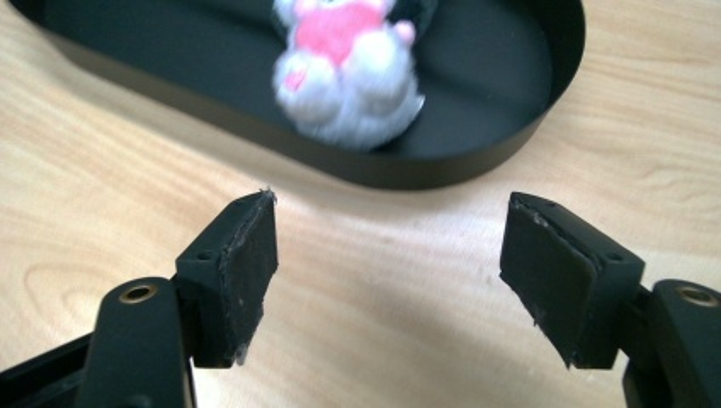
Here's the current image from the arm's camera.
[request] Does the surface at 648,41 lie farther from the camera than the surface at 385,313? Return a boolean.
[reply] True
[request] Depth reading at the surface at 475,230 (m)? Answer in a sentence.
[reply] The distance from the camera to the surface at 475,230 is 0.153 m.
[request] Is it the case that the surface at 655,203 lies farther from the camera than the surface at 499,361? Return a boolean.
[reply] True
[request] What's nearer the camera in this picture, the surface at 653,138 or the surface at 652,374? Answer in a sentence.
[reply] Of the surface at 653,138 and the surface at 652,374, the one in front from the camera's view is the surface at 652,374.
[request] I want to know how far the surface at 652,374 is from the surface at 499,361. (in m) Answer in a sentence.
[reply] Measured in 3D, the distance from the surface at 652,374 to the surface at 499,361 is 0.077 m.
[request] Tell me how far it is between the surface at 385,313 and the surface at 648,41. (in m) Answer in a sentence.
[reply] Measured in 3D, the distance from the surface at 385,313 to the surface at 648,41 is 0.194 m.
